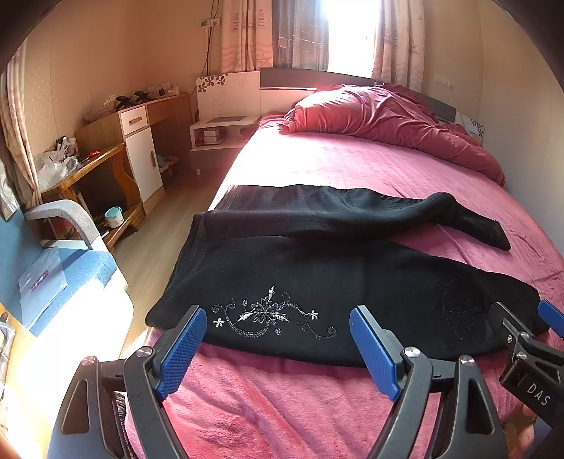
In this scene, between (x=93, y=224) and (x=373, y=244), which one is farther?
(x=93, y=224)

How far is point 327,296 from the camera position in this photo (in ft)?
0.944

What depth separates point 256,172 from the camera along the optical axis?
61.1 cm

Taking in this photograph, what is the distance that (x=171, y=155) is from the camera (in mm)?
1788

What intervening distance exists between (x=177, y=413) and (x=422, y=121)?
1.574 meters

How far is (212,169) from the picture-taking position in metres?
1.655

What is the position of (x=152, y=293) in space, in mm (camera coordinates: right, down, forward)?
(-574, 214, 856)

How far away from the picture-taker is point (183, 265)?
0.342m

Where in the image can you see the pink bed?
(353, 166)

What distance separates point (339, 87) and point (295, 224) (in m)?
1.494

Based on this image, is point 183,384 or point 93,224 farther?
point 93,224

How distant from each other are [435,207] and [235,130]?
1.653 metres

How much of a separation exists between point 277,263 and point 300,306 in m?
0.077

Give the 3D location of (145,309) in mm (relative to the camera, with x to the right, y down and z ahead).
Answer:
(-579, 275, 790)

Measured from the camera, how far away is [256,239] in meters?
0.356

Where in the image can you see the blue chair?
(71,268)

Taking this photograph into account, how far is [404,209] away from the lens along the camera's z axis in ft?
1.273

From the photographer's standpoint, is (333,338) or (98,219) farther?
(98,219)

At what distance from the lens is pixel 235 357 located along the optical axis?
235mm
